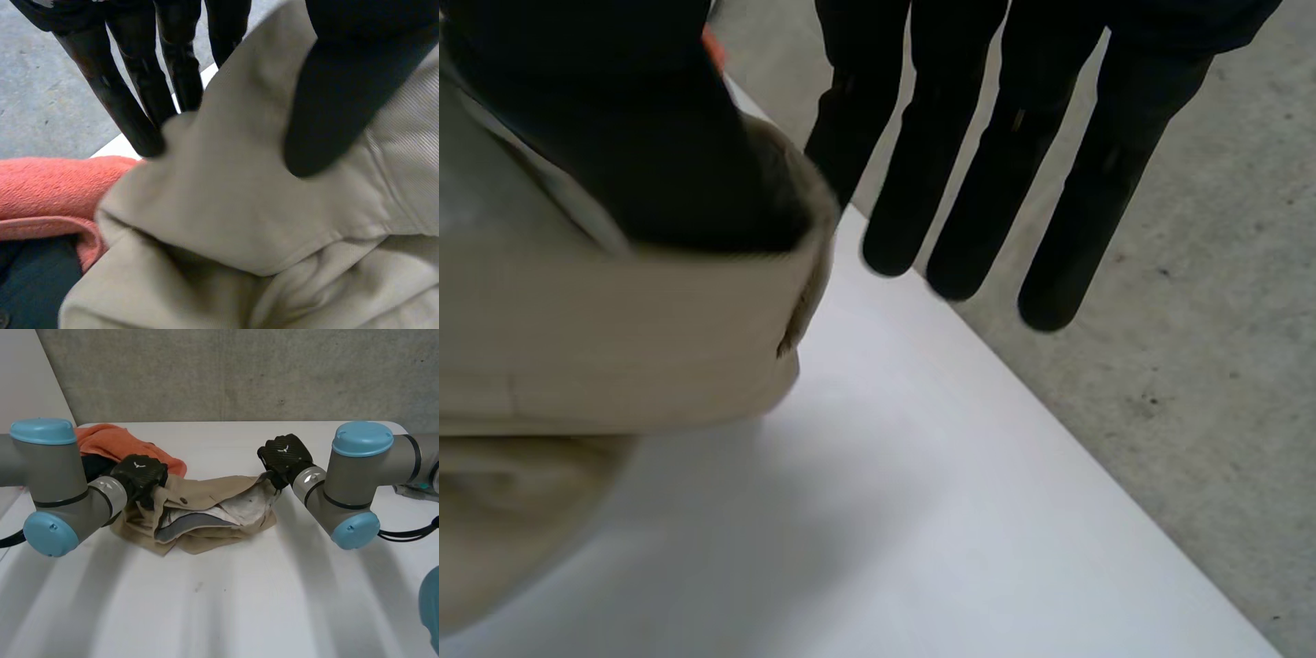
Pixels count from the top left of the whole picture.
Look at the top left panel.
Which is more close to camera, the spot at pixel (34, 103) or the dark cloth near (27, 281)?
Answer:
dark cloth near (27, 281)
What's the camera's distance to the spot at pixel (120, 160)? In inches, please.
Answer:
10.3
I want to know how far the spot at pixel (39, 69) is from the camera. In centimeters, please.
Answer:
47.5
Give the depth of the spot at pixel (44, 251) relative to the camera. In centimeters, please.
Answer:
21.9
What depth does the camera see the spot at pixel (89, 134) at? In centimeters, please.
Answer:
54.8
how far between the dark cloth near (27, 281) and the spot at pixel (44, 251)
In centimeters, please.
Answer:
2.5
